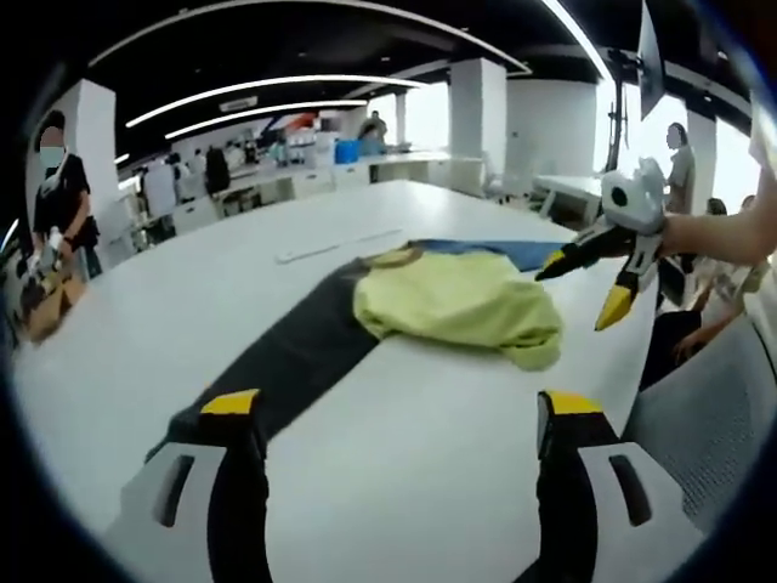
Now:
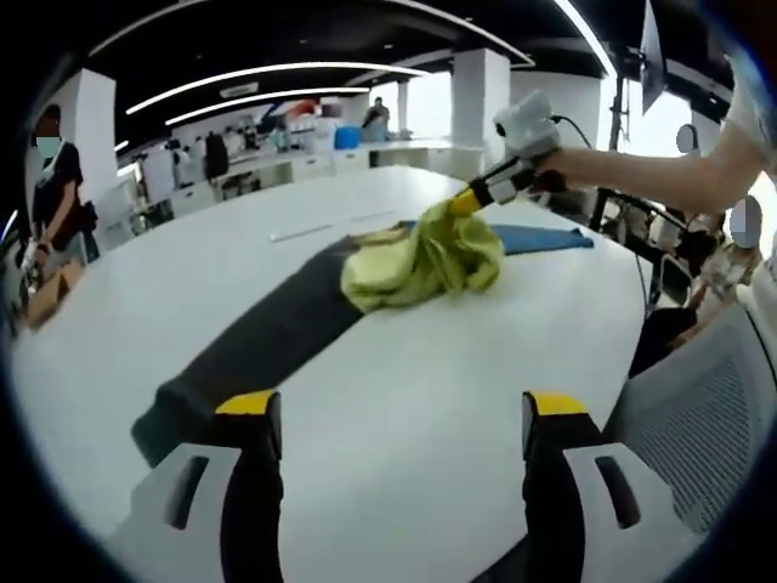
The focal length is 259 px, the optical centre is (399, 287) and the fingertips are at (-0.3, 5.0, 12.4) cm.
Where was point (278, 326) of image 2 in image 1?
[292, 352]
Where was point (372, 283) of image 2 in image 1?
[385, 308]
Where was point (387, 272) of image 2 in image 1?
[400, 296]
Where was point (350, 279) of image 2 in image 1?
[362, 304]
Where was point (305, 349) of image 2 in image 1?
[321, 378]
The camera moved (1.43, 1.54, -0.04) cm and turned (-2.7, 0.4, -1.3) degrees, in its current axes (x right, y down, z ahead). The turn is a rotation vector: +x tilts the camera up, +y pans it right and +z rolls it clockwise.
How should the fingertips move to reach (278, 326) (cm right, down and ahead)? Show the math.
Match in image 1: (292, 352)
Lens distortion: too large to triangulate
Depth ≈ 27.5 cm
Right of the camera ≈ -14.0 cm
Down from the camera ≈ 4.5 cm
Offset = (right, down, depth) − fingertips = (-14.0, 4.5, 27.5) − (-0.3, 5.0, 12.4) = (-13.7, -0.5, 15.1) cm
Would the fingertips close on that exact spot? no
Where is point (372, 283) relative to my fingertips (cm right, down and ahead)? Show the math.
Match in image 1: (385, 308)
Lens distortion: small
With the camera's turn undone = (385, 308) rotated by (2.7, -0.4, 1.3) degrees = (383, 295)
Shift in y = 295 − 283 = 12 px
Pixels from centre = 295 − 287 = 8 px
Depth = (focal length × move down − pixels from centre × move ahead) / shift = (259 × 1.54 − 8 × (-0.04)) / 12 = (398.86 − (-0.32)) / 12 = 399.18 / 12 = 33.3 cm
Right of the camera = (x − centre x) × depth / focal length = (372 − 399) × 33.3 / 259 = -3.5 cm
Down from the camera = (y − centre y) × depth / focal length = (283 − 287) × 33.3 / 259 = -0.5 cm
Offset = (right, down, depth) − fingertips = (-3.5, -0.5, 33.3) − (-0.3, 5.0, 12.4) = (-3.2, -5.5, 20.9) cm
Would the fingertips close on that exact spot? no
